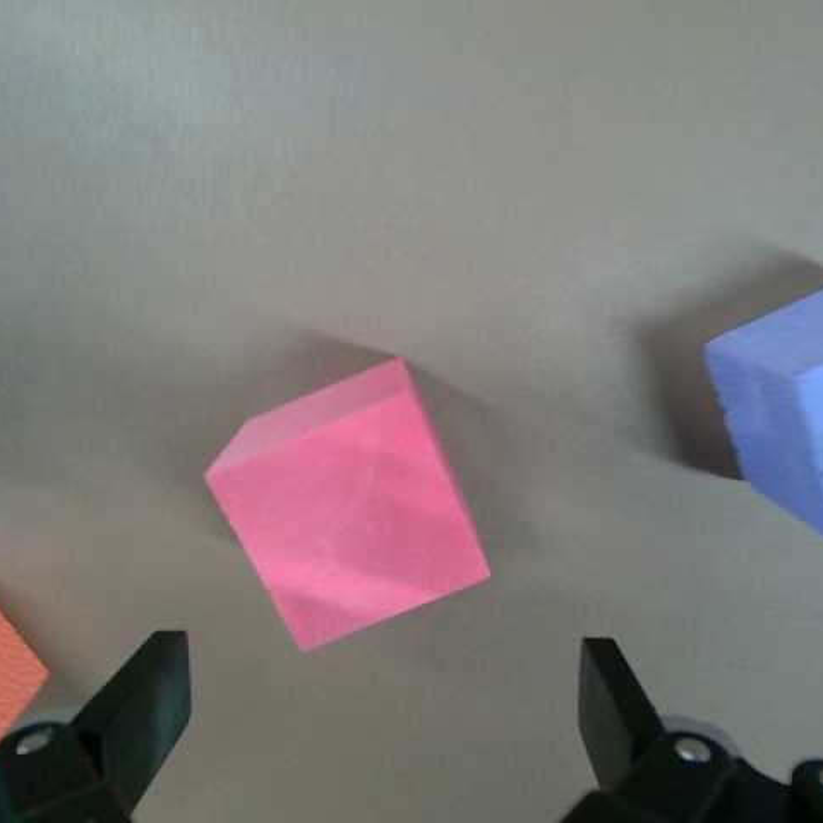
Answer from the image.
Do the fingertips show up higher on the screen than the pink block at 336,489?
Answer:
no
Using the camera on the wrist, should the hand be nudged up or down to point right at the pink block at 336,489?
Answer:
up
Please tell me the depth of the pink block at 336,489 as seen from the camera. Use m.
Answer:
0.180 m
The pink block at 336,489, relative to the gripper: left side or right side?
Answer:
left
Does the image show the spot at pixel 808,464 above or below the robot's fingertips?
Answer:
above
